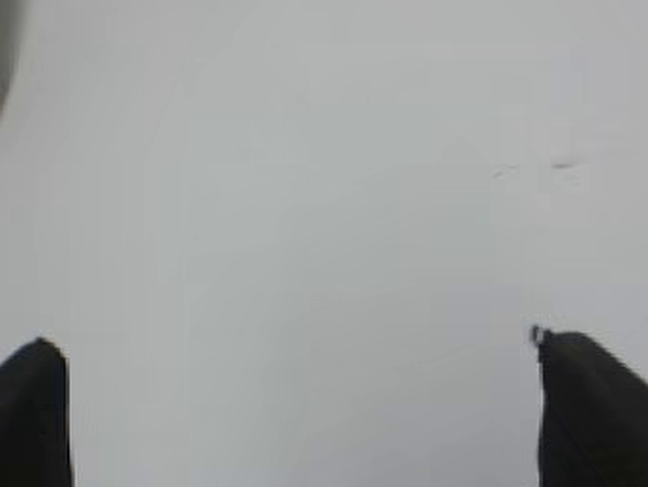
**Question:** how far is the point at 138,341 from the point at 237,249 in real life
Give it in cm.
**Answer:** Approximately 5.4 cm.

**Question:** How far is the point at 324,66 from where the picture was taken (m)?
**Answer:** Approximately 0.424 m.

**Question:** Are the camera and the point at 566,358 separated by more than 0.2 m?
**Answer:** Nope.

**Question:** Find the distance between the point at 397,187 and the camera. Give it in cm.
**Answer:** Approximately 39.0 cm.

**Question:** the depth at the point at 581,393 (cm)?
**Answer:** Approximately 10.2 cm.

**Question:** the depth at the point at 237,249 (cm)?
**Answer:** Approximately 37.6 cm.

